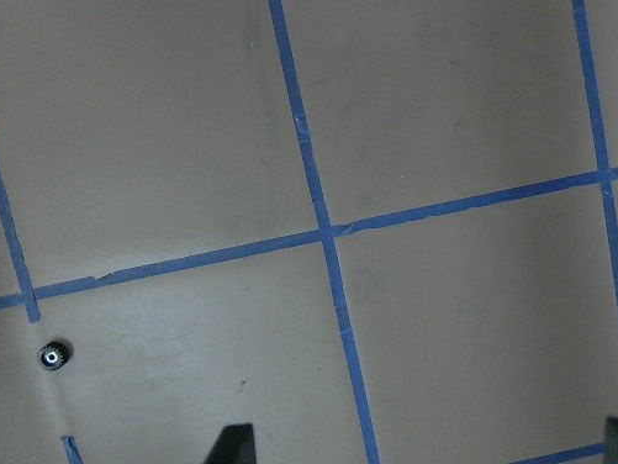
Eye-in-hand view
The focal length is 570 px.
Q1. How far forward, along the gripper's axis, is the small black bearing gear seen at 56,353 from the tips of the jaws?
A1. I'd say 0.298 m.

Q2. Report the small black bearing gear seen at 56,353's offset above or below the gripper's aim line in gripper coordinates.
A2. It's 0.079 m down.

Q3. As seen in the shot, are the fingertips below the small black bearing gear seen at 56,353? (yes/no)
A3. Yes.

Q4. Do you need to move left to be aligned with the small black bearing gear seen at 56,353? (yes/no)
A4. Yes.

